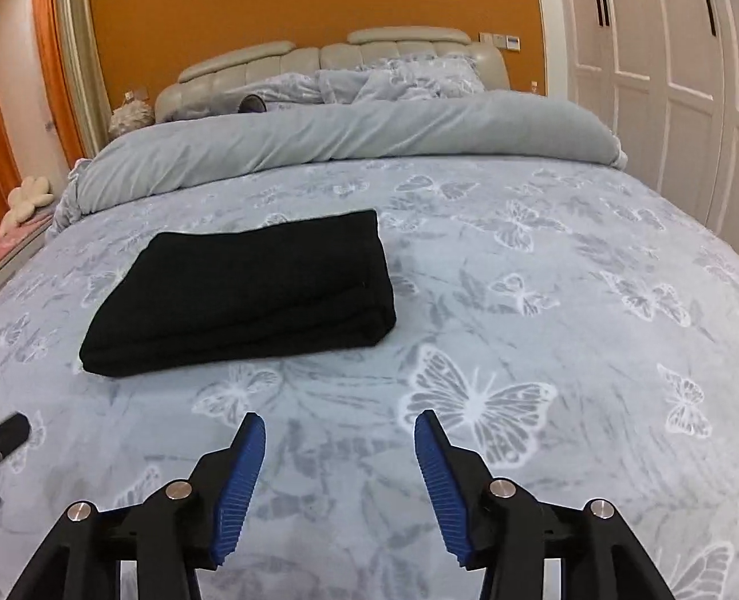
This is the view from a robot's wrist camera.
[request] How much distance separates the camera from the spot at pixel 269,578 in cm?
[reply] 14.3 cm
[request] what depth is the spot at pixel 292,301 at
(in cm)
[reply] 26.6 cm
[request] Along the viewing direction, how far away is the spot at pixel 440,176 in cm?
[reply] 66.3 cm
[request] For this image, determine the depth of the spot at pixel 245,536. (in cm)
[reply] 16.3 cm
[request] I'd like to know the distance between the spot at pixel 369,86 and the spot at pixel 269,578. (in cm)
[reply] 131.7 cm
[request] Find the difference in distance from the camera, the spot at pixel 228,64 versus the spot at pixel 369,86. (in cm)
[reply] 35.4 cm
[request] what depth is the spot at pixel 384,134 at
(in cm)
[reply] 78.9 cm
